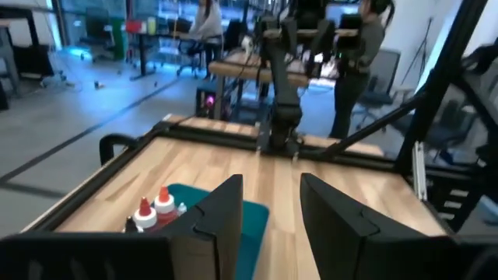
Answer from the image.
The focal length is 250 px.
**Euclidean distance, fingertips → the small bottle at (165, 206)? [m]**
Approximately 0.290 m

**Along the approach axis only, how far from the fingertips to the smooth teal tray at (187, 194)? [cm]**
Approximately 29.3 cm

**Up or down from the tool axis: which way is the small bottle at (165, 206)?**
Down

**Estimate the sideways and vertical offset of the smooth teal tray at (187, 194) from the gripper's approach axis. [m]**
Left 0.123 m / down 0.186 m

